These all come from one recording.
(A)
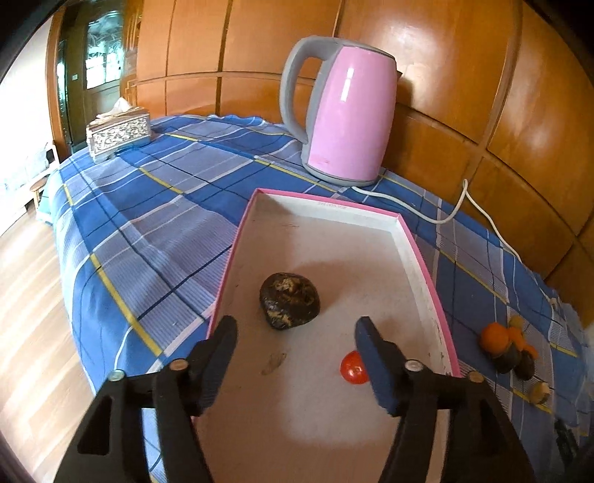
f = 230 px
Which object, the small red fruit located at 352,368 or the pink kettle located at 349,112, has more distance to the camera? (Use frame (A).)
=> Comparing how far the small red fruit located at 352,368 and the pink kettle located at 349,112 are from the camera, the farther is the pink kettle.
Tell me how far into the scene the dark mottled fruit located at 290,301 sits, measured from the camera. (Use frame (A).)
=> The dark mottled fruit located at 290,301 appears at a camera distance of 6.5 inches.
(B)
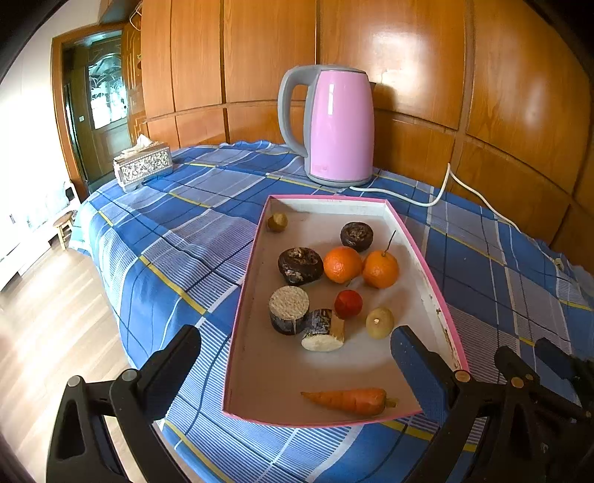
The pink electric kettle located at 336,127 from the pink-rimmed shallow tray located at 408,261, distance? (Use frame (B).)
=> As the crow flies, the pink electric kettle located at 336,127 to the pink-rimmed shallow tray located at 408,261 is 10.7 inches.
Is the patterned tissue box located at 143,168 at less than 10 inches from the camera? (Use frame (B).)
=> No
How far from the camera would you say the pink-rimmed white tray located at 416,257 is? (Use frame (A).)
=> The pink-rimmed white tray located at 416,257 sits 8.8 inches from the camera.
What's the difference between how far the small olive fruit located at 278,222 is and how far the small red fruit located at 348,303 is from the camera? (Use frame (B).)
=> From the viewpoint, the small olive fruit located at 278,222 is farther than the small red fruit located at 348,303 by approximately 4.0 inches.
